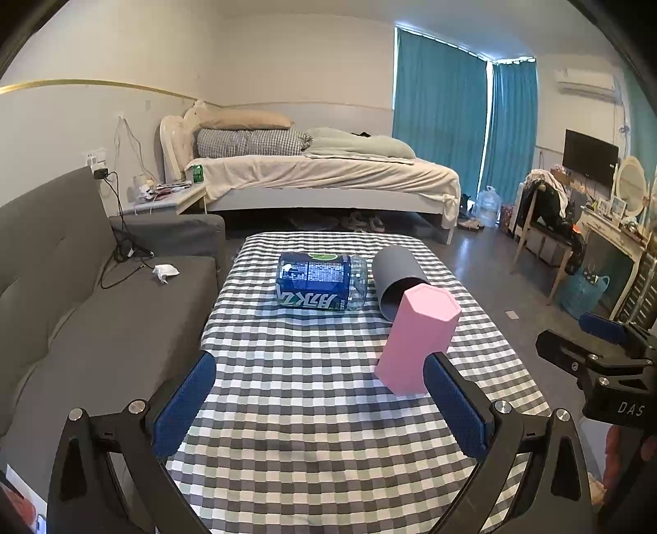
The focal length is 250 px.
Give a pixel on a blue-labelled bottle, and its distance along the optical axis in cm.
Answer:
(320, 286), 29.4 cm

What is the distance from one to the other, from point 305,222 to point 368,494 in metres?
2.00

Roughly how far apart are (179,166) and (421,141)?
2.91 m

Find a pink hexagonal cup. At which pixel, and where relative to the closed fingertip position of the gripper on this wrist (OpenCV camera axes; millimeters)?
(416,341), offset (80, 14, 61)

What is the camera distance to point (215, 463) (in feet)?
0.49

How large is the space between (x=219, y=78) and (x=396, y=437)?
3382 millimetres

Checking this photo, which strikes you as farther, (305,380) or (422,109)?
(422,109)

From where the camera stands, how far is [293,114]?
2522 millimetres

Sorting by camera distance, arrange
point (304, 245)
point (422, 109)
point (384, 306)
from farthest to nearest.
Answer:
point (422, 109)
point (304, 245)
point (384, 306)

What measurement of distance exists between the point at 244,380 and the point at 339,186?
1537mm

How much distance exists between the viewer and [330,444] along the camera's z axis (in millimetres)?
176

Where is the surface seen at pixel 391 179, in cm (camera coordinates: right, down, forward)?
(48.6, -68.5, 156.0)

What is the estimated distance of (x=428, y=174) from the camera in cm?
154.9

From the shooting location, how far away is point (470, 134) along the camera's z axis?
2712 mm

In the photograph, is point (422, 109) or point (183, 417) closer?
point (183, 417)

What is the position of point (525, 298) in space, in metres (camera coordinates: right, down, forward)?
(1.342, 0.111, 1.231)

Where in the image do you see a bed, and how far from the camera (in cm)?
[320,181], 154.8 cm

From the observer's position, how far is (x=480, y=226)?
7.595ft

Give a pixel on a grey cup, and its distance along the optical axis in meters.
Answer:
[396,279], 0.281 meters

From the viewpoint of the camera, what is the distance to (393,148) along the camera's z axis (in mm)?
1939

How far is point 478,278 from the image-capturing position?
4.689 feet

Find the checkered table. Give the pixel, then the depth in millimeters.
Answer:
(312,394), 220 millimeters

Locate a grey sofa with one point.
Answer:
(74, 296)
